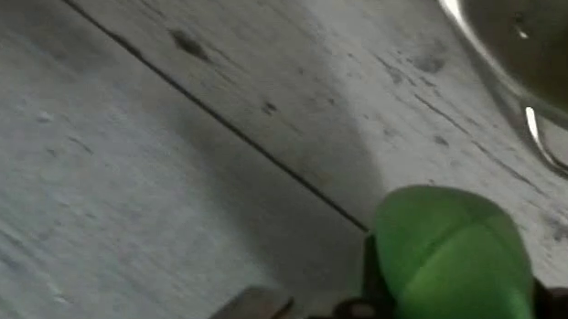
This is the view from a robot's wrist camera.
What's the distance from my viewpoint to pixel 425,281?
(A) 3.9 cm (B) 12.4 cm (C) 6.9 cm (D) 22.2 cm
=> B
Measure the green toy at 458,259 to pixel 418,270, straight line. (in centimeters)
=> 0.8 cm
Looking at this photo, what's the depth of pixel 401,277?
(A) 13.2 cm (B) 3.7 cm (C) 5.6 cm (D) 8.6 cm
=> A
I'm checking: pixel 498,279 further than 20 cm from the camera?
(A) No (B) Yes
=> A
